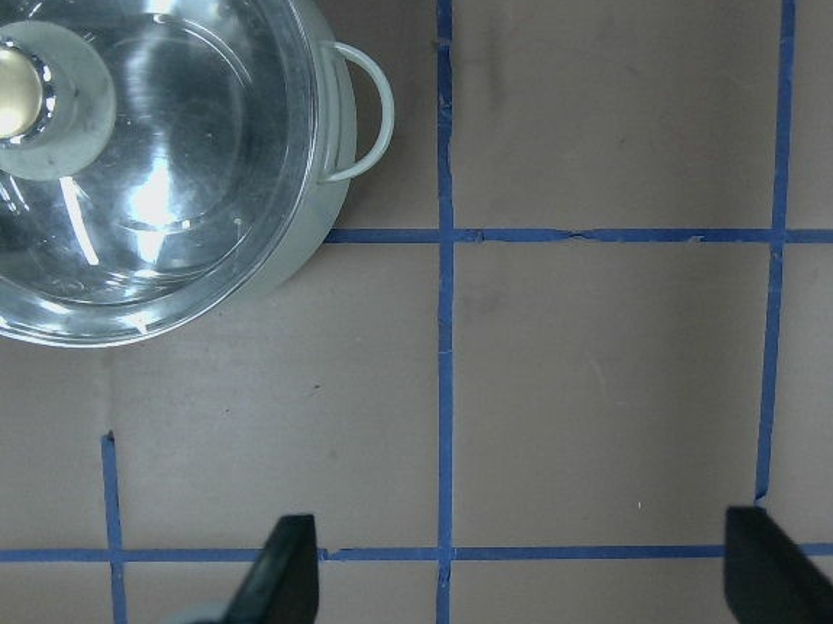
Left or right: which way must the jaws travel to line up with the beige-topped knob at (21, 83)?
Left

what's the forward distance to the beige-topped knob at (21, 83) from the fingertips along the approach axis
About 0.12 m

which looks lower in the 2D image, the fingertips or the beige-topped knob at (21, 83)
The fingertips

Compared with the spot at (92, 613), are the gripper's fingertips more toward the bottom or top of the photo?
Top

